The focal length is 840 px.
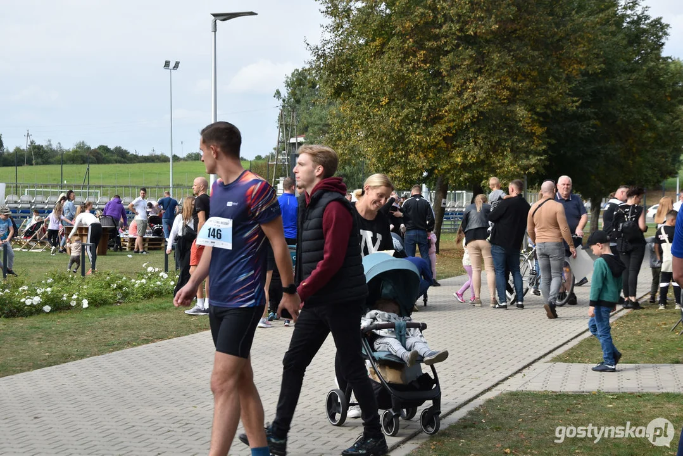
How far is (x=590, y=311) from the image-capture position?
27.0 ft

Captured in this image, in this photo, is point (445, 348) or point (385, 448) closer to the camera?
point (385, 448)

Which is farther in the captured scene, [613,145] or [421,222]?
[613,145]

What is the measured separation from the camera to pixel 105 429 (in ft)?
19.6

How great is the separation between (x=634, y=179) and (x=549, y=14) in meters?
12.8

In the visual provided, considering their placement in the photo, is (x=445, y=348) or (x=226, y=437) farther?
(x=445, y=348)

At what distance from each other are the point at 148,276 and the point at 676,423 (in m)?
11.8

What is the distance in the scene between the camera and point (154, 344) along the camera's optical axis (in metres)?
10.0

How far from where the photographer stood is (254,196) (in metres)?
4.52

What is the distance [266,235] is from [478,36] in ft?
80.3

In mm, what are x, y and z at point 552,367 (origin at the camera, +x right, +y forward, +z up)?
(2127, 8430, -1404)

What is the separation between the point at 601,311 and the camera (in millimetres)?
8211

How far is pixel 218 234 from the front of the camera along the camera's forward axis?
177 inches

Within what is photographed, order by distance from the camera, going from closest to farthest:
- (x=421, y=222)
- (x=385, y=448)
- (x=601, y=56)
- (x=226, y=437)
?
(x=226, y=437) → (x=385, y=448) → (x=421, y=222) → (x=601, y=56)

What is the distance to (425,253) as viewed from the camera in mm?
16359

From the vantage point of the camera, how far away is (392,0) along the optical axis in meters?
29.4

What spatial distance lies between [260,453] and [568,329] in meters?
7.56

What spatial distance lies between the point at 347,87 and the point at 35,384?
86.5ft

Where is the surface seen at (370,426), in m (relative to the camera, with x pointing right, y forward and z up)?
(0.18, 5.26, -1.25)

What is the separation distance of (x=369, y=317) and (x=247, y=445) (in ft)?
4.16

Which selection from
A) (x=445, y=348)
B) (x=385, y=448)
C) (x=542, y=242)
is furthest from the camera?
(x=542, y=242)

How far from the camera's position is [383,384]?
5.83 metres

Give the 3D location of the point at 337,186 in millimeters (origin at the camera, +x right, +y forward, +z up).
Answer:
(-24, 5199, 257)
